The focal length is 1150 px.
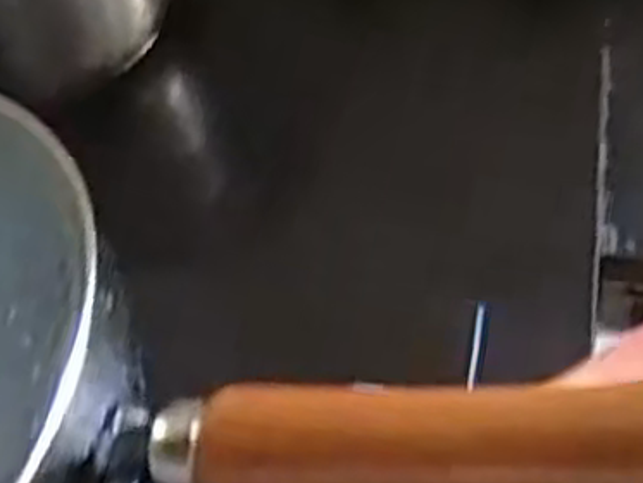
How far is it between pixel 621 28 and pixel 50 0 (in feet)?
1.10

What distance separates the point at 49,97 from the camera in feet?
2.39

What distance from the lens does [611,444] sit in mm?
275

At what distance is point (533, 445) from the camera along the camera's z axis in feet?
0.93

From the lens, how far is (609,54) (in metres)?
0.65

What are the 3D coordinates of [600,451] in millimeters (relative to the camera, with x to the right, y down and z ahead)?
(67, 50, 275)

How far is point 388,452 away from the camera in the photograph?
295 mm

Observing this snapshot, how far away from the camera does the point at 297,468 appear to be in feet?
1.00

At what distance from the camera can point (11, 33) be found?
70.5 cm

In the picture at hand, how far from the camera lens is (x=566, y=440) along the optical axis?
11.00 inches

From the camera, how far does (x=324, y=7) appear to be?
737 mm

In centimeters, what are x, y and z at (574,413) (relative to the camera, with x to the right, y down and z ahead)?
(6.3, 4.2, 28.3)

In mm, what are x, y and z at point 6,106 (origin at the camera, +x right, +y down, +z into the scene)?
(-107, -47, 405)
